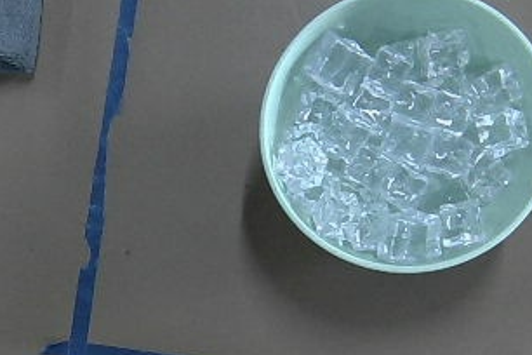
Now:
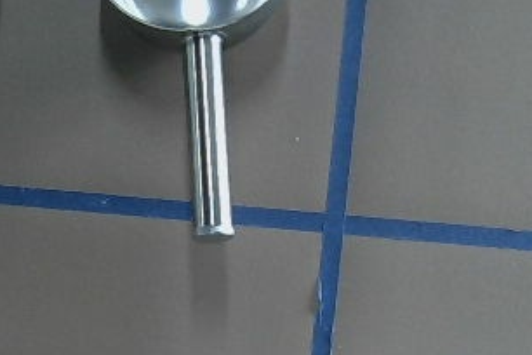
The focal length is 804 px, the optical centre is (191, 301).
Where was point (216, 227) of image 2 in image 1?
out of view
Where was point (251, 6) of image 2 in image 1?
out of view
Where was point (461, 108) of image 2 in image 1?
out of view
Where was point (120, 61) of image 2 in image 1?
out of view
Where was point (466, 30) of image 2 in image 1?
out of view
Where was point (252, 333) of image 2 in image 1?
out of view
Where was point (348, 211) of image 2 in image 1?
out of view
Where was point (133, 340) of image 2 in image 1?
out of view
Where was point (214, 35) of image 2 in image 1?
out of view
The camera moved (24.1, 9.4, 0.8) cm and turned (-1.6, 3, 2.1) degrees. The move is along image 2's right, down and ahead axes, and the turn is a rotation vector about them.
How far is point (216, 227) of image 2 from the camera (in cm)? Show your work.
Same point in image 1: out of view, so can't triangulate
Depth by eye ≈ 35.0 cm
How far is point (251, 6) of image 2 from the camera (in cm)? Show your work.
Same point in image 1: out of view, so can't triangulate
Depth by eye ≈ 37.4 cm
